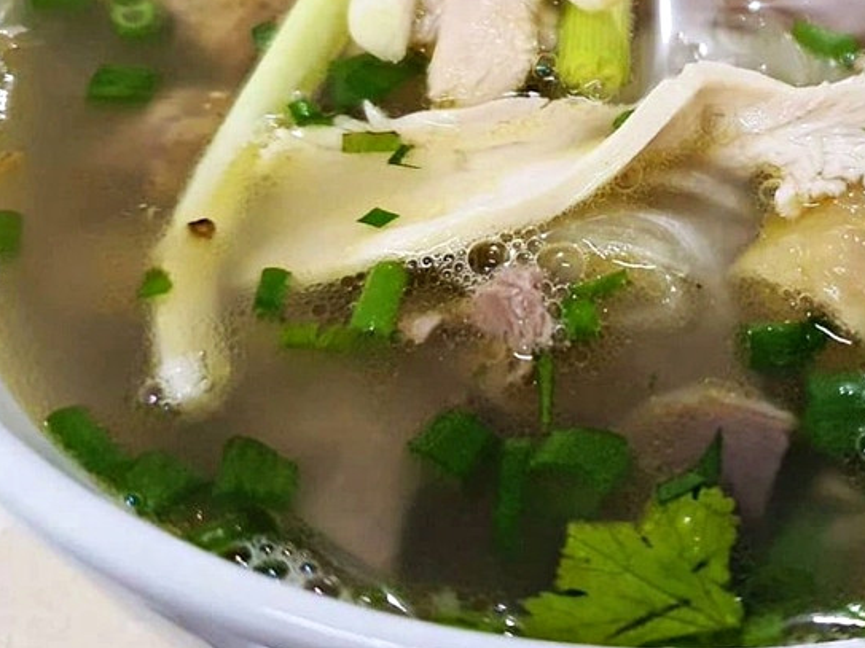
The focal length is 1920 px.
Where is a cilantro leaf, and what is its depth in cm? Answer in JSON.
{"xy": [644, 577], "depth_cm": 19.5}
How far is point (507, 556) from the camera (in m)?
0.207
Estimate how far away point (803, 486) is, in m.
0.213
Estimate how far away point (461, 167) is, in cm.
23.9
